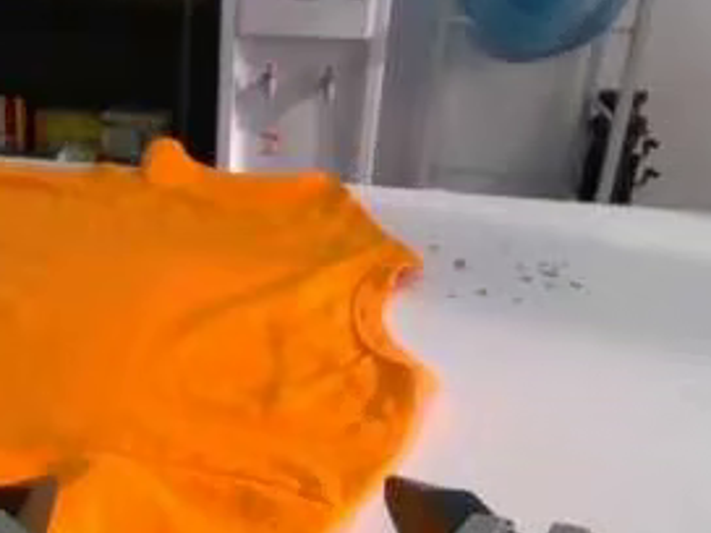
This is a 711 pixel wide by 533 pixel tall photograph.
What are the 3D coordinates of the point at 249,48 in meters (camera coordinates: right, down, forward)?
(-0.198, -0.395, 1.575)

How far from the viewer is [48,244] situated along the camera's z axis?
1.809ft

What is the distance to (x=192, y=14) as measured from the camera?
1621mm

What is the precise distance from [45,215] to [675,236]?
0.451 m

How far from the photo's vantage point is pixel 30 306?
0.466 meters

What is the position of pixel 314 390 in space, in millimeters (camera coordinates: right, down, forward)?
(-21, 59, 416)

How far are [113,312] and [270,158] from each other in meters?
1.227

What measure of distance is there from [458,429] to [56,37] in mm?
1748

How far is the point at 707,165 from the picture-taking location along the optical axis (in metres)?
2.043

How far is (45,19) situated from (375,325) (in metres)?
1.660

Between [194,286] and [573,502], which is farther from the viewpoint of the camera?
[194,286]

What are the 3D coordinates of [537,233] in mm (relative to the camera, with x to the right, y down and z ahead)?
(124, -22, 654)

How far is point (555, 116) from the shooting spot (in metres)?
1.999

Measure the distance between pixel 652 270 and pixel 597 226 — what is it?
82 mm

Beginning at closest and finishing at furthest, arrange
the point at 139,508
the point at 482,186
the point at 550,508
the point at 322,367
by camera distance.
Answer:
the point at 139,508 → the point at 550,508 → the point at 322,367 → the point at 482,186

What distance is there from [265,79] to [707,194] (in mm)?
1045

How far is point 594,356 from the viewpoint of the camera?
488 mm

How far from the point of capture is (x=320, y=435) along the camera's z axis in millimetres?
382

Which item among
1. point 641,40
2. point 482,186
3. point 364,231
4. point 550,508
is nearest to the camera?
point 550,508

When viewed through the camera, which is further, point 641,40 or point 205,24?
point 205,24

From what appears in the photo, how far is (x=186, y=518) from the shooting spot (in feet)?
1.019

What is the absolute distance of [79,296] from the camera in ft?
1.587

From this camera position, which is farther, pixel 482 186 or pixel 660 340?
pixel 482 186
